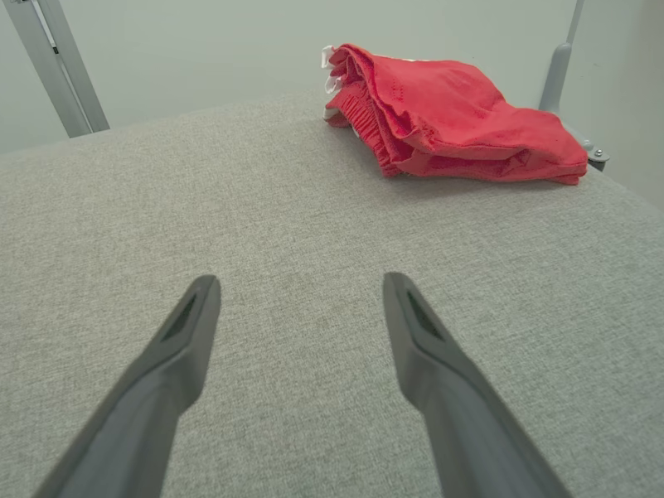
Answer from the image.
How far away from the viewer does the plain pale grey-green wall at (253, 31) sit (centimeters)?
64.7 centimeters

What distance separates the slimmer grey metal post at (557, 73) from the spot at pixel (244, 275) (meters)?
1.014 meters

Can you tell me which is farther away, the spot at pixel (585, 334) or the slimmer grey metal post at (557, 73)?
The slimmer grey metal post at (557, 73)

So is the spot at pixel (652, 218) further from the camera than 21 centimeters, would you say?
Yep

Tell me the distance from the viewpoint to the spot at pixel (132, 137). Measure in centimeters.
35.8 centimeters

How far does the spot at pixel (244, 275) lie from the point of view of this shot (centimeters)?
22.1 centimeters

